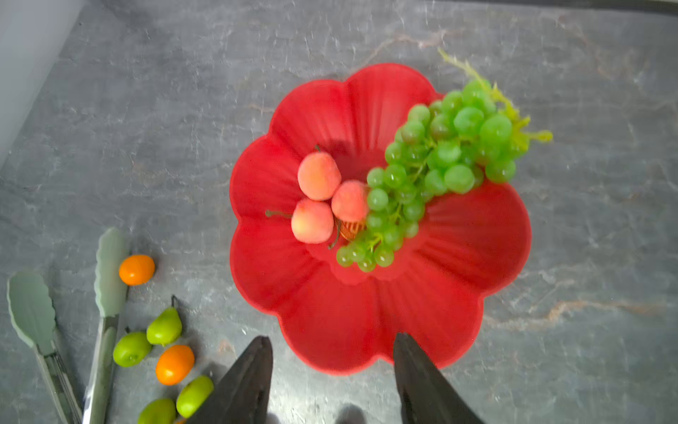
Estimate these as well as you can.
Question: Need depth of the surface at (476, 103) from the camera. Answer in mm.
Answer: Approximately 168 millimeters.

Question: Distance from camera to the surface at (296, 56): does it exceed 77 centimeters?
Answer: No.

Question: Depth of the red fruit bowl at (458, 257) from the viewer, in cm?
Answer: Approximately 21 centimeters.

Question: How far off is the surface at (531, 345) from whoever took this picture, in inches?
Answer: Approximately 8 inches.

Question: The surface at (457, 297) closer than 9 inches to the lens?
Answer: Yes.

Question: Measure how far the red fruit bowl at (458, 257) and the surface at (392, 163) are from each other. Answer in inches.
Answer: Approximately 4 inches.

